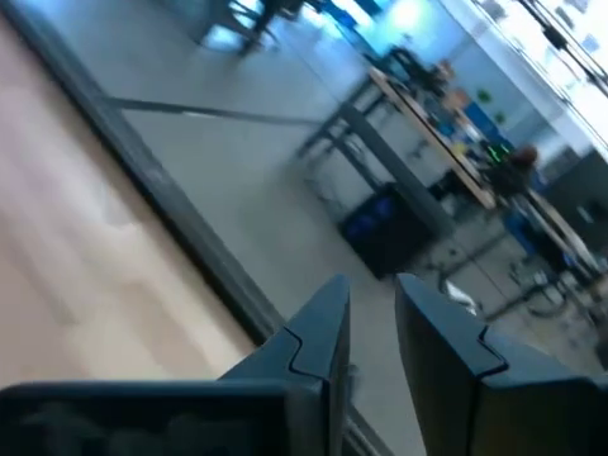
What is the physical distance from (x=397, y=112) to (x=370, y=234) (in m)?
0.89

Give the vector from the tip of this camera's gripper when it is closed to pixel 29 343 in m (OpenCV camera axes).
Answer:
(-0.195, 0.056, 0.172)

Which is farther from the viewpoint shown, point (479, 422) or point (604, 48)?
point (604, 48)

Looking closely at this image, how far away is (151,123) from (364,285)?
4.867 feet

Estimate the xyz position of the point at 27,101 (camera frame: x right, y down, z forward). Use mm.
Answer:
(-260, -119, 413)

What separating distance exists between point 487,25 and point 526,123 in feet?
2.70

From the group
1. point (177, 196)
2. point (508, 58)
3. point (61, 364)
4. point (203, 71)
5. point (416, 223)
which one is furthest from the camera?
point (508, 58)

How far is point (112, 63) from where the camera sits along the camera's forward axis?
84.60 inches

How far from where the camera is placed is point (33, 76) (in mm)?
441

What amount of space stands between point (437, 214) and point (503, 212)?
0.81 meters

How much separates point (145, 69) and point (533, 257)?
9.678 feet

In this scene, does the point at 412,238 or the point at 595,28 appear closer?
the point at 412,238

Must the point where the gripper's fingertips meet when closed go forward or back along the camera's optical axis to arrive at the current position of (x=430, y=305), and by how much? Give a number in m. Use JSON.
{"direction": "back", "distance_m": 0.025}

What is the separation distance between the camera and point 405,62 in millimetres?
2988

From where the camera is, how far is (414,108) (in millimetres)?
2564

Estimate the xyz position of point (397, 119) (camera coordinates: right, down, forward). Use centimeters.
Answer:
(66.2, -76.6, 287.3)

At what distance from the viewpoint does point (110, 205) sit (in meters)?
0.40

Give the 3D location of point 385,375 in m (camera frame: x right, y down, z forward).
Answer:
(0.425, 0.763, 2.104)

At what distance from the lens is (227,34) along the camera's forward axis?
332.4cm

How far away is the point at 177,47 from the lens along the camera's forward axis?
2836mm

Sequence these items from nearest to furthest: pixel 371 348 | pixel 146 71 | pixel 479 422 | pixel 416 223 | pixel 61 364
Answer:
1. pixel 479 422
2. pixel 61 364
3. pixel 371 348
4. pixel 146 71
5. pixel 416 223

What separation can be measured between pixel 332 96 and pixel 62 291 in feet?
13.19

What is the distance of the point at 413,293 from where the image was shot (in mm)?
90

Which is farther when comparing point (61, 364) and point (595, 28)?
point (595, 28)

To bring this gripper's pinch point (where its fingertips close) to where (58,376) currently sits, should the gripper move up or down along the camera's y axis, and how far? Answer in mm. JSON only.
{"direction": "down", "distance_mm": 77}

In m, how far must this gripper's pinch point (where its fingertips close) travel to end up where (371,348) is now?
2.18

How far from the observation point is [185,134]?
2219 millimetres
